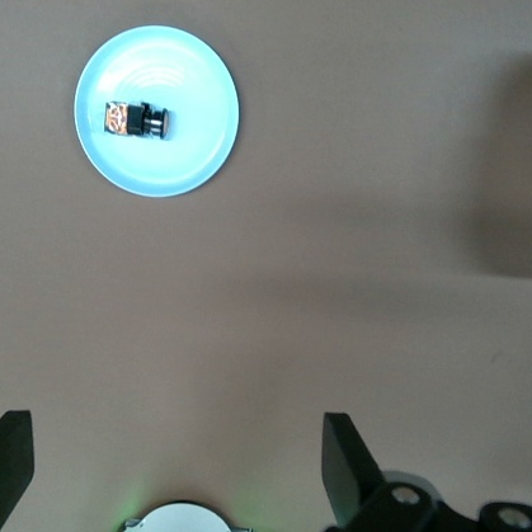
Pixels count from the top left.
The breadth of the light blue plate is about 18.3 cm.
